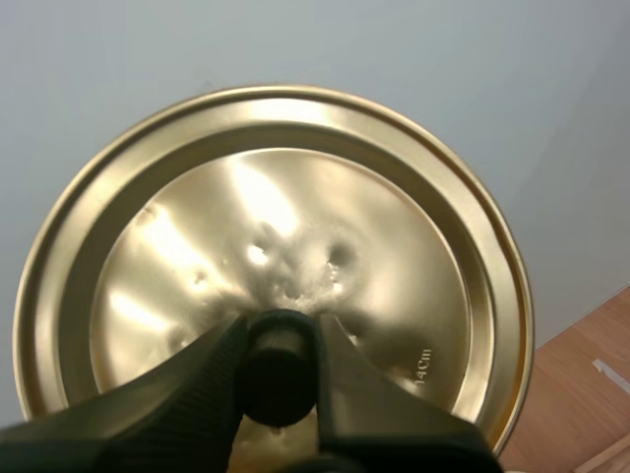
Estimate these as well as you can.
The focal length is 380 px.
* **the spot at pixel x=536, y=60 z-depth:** 33.1 cm.
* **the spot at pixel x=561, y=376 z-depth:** 53.8 cm.
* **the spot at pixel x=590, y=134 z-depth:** 39.6 cm.
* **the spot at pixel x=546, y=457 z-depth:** 48.3 cm.
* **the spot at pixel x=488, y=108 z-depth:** 33.6 cm.
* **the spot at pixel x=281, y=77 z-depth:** 25.8 cm.
